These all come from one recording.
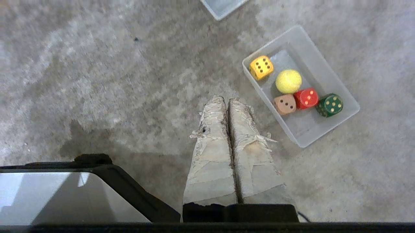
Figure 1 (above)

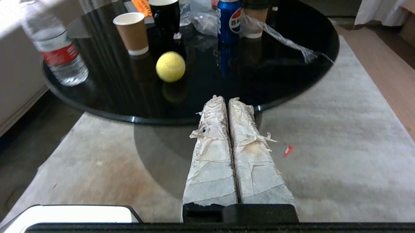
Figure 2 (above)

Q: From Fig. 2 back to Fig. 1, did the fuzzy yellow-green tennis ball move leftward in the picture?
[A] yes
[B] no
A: B
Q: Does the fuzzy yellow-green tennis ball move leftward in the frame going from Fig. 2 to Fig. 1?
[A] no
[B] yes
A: A
